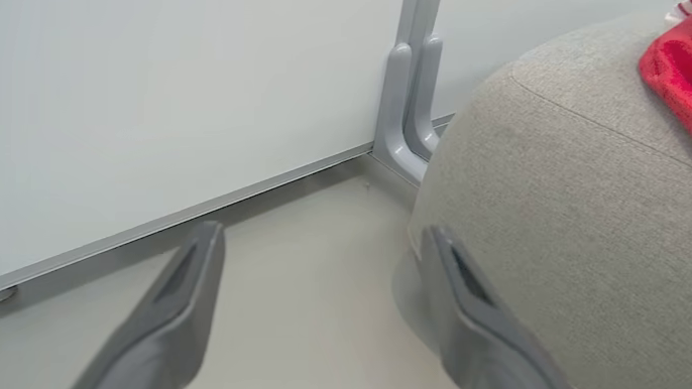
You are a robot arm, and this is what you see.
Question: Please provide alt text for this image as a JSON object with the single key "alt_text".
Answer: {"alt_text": "Two grey gripper fingers above a pale floor, with white panels behind and a rounded fabric-covered object with a red item on it to the right."}

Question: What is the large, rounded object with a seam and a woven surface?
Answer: It appears to be a padded, fabric-covered seat, such as an ottoman.

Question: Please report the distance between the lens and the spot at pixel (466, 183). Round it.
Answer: 46 centimetres

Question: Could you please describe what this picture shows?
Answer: The picture shows a pair of grey gripper fingers in front of white panels with grey supports, beside a rounded, fabric-covered object with something red resting on it.

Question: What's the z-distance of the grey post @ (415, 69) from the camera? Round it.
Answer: 77 centimetres

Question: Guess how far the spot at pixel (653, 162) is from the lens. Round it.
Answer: 36 centimetres

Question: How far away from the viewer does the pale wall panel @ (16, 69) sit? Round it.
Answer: 39 centimetres

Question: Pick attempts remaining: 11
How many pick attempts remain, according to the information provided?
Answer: There are 11 pick attempts remaining.

